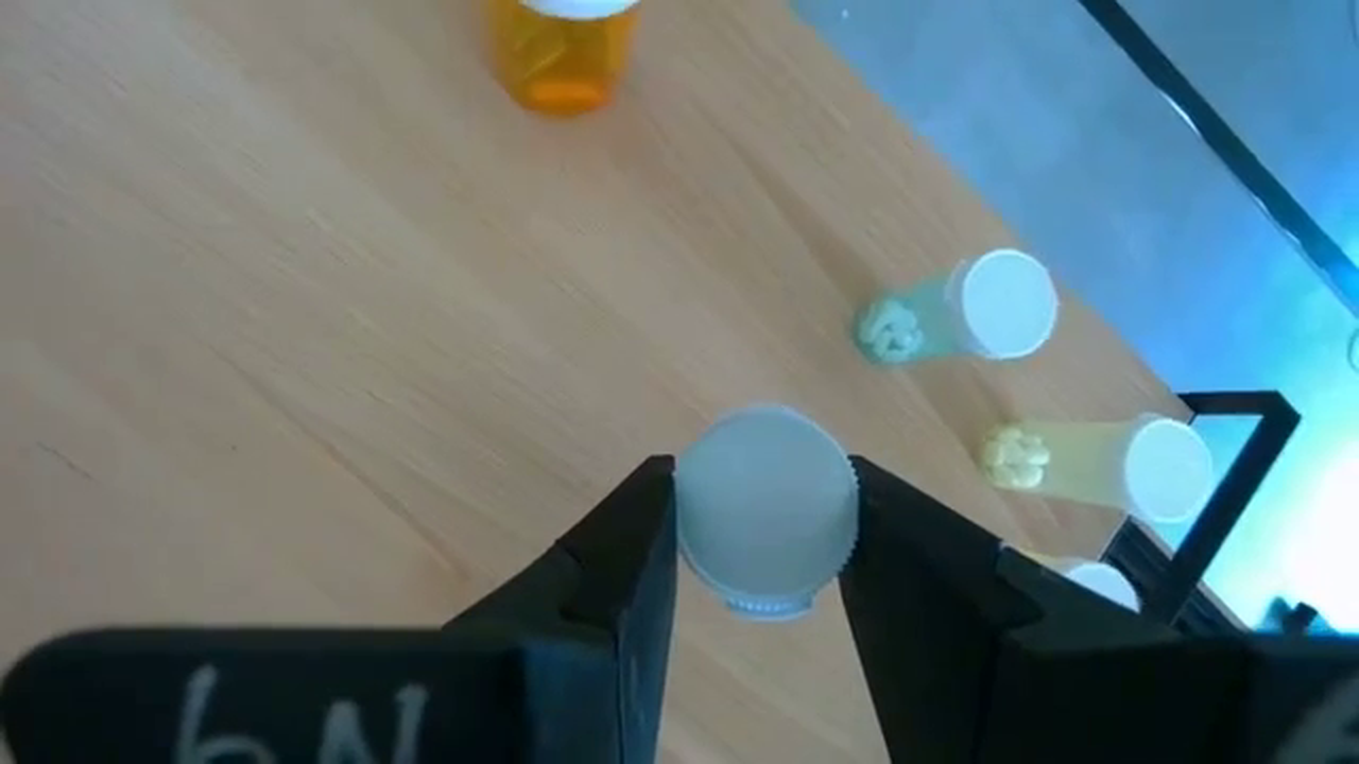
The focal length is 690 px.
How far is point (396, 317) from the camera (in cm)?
19.0
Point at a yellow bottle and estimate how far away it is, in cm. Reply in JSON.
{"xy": [563, 39], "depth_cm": 18.4}
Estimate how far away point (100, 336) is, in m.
0.18
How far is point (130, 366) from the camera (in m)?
0.18
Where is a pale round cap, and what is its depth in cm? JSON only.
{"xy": [767, 484], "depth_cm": 9.7}
